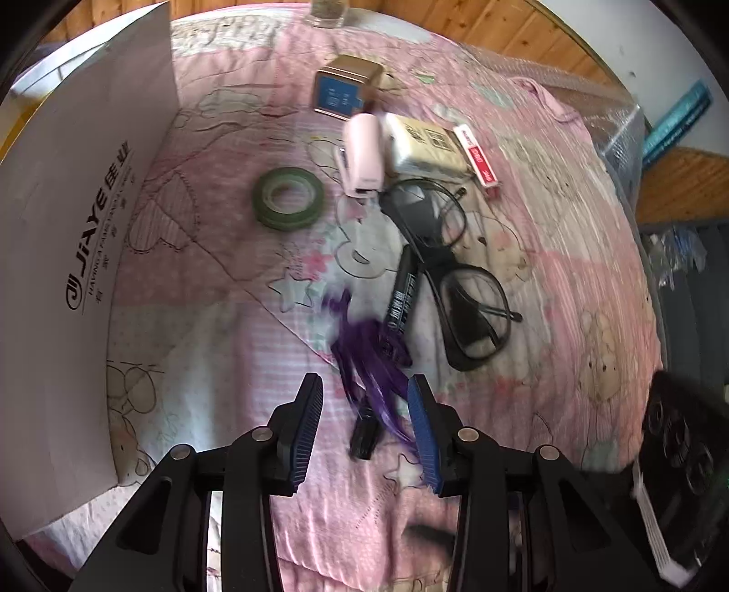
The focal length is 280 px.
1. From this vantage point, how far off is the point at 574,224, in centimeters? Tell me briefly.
From the lens, the point at 574,224 is about 28.2 centimeters away.
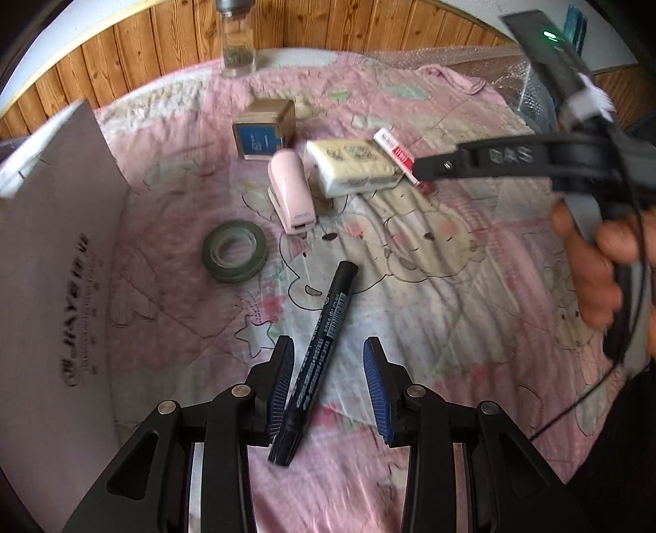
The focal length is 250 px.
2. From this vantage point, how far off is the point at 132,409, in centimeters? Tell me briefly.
From the lens, the point at 132,409 is about 11.4 centimeters away.
